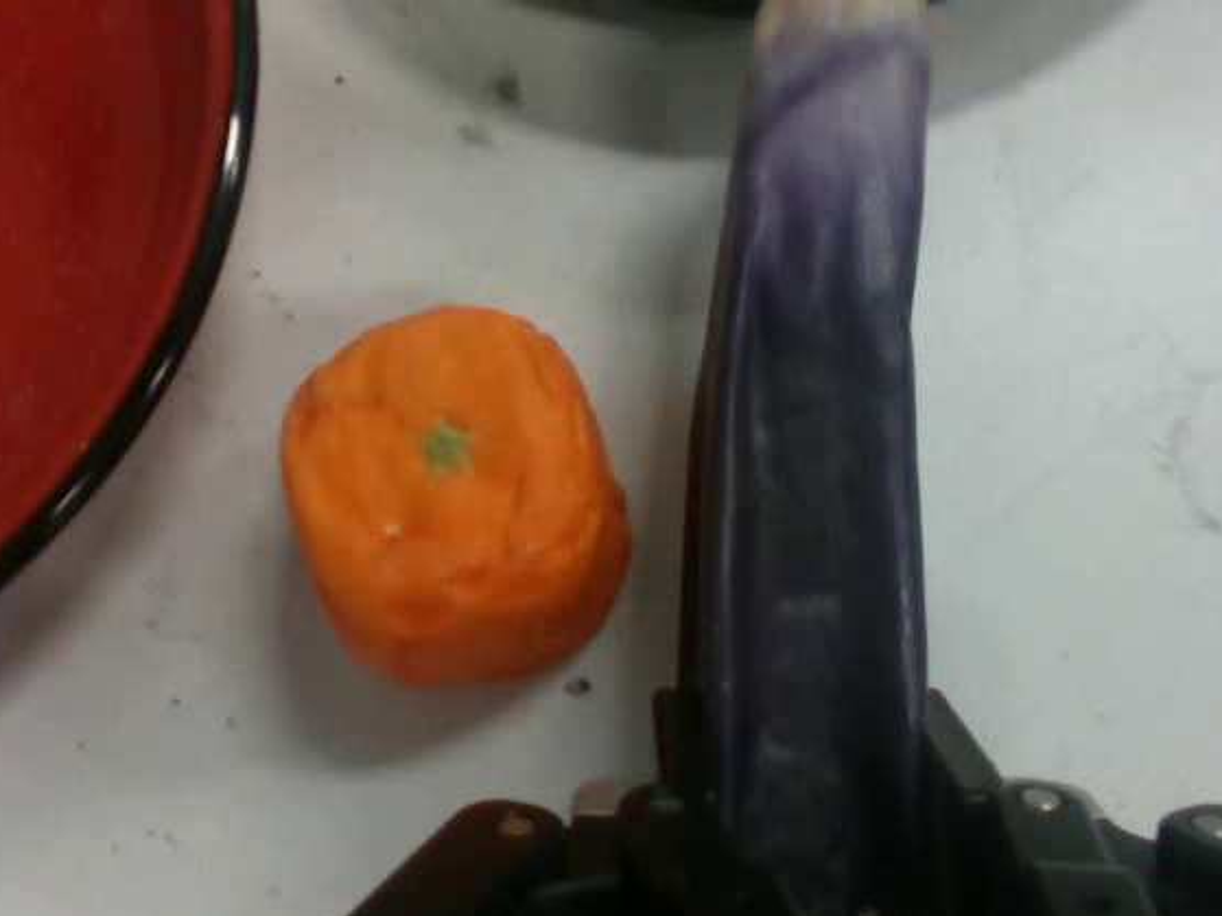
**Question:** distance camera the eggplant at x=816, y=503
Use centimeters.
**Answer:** Approximately 18 centimeters.

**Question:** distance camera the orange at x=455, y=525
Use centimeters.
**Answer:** Approximately 20 centimeters.

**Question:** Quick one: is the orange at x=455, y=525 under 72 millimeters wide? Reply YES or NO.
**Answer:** YES.

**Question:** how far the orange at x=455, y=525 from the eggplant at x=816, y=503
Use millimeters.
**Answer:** About 54 millimeters.

